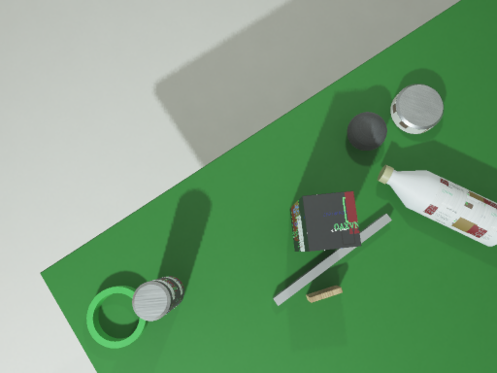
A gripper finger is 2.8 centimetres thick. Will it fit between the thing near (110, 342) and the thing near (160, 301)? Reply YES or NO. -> NO
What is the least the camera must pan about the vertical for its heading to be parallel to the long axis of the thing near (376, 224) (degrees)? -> 53 degrees
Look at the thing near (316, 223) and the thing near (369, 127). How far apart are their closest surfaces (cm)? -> 10.6 centimetres
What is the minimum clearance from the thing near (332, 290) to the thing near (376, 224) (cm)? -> 1.6 centimetres
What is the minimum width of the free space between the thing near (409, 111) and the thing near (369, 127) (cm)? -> 3.2 centimetres
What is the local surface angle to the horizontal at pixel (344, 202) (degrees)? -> 0 degrees
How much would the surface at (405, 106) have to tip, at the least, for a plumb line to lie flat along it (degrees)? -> 90 degrees
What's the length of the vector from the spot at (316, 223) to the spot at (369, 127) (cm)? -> 22.1 centimetres
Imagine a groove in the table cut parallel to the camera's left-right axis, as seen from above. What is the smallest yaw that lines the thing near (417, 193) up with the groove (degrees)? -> 26 degrees
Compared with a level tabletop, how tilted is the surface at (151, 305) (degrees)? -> 0 degrees
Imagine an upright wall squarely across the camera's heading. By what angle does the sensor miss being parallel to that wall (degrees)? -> 81 degrees
